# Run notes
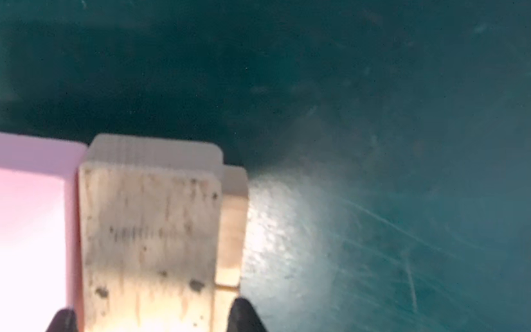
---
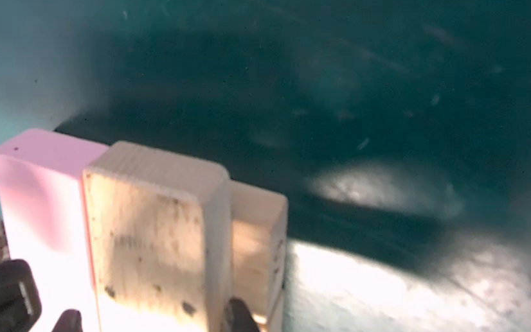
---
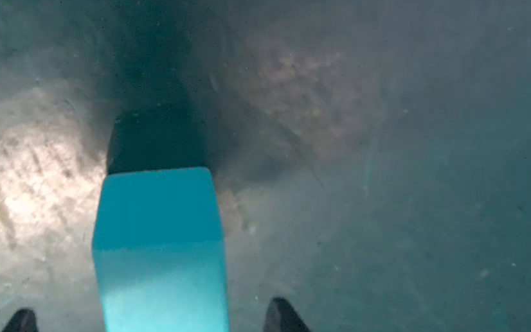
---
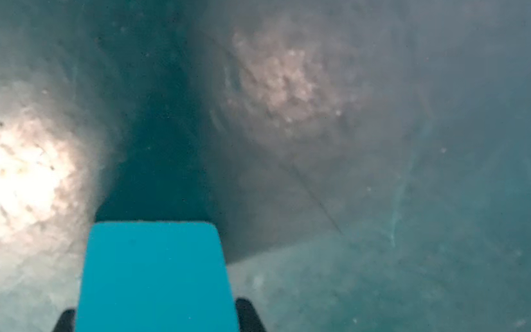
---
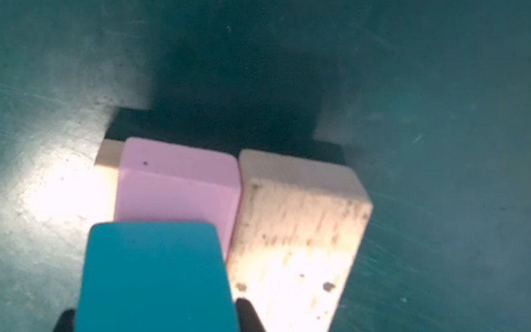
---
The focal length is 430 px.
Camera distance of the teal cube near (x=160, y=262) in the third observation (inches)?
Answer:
3.9 inches
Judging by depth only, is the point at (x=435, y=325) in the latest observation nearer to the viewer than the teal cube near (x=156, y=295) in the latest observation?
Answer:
no
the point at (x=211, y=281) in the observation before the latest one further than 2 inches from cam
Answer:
yes
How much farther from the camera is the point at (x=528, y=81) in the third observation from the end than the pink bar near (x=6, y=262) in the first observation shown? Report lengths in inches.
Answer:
1.8 inches
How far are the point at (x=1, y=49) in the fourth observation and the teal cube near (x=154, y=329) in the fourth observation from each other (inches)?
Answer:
2.3 inches
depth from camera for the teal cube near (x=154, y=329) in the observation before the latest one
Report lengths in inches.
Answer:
3.2 inches
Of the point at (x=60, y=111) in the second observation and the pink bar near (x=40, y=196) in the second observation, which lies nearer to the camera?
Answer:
the pink bar near (x=40, y=196) in the second observation
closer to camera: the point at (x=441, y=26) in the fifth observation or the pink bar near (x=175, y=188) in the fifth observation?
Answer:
the pink bar near (x=175, y=188) in the fifth observation
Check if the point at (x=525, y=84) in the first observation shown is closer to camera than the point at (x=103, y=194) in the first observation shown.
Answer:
no
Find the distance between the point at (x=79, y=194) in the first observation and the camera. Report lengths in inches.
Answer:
3.3 inches
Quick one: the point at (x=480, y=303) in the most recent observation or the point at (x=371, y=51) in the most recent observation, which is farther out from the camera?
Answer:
the point at (x=480, y=303) in the most recent observation
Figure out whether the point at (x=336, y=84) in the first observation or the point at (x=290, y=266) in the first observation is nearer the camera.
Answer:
the point at (x=336, y=84) in the first observation
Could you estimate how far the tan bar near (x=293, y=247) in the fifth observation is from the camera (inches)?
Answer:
4.5 inches
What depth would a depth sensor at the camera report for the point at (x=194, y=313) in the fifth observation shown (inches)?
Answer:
3.3 inches
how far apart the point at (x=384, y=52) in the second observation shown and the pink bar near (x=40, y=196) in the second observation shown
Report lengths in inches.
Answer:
3.1 inches
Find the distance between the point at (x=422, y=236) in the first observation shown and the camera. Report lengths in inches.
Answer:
5.0 inches
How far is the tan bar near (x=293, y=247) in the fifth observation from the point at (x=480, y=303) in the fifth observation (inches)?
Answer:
3.3 inches
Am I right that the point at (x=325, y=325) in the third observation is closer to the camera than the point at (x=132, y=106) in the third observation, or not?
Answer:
no
